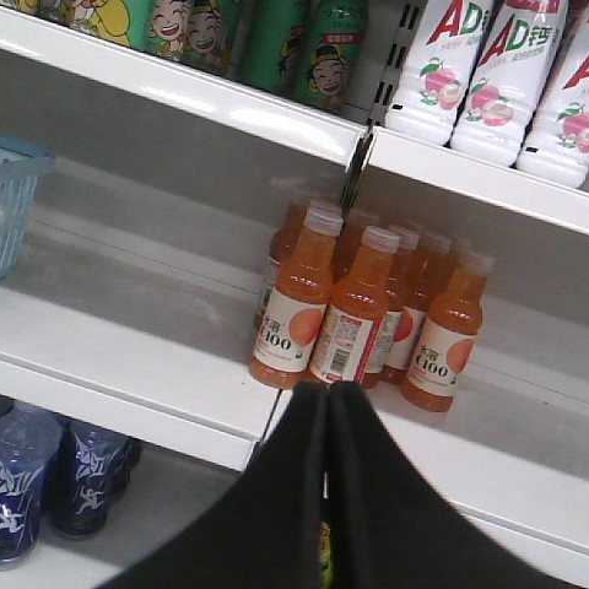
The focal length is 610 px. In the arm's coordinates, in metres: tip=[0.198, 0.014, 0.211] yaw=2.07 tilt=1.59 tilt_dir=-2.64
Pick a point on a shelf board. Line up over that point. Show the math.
Shelf board: pixel (318, 134)
Where the gripper would land: below the picture
Gap right in the picture ≈ -0.006 m
Gap up in the picture ≈ 0.384 m
Picture right, in the arm's axes = (cos(yaw), sin(yaw)) = (cos(2.07), sin(2.07)) = (-0.479, 0.878)
Picture up, in the arm's axes = (-sin(yaw), cos(yaw)) = (-0.878, -0.479)
Move = gap right × picture right + gap up × picture up = -0.006 × (-0.479, 0.878) + 0.384 × (-0.878, -0.479) = (-0.334, -0.189) m
Target = tip + move = (0.198, 0.014) + (-0.334, -0.189) = (-0.136, -0.175) m
Length of the move = √((-0.334)² + (-0.189)²) = 0.384 m
Lined up to begin with (within 0.02 m)? 0.384 ≥ 0.02, so no
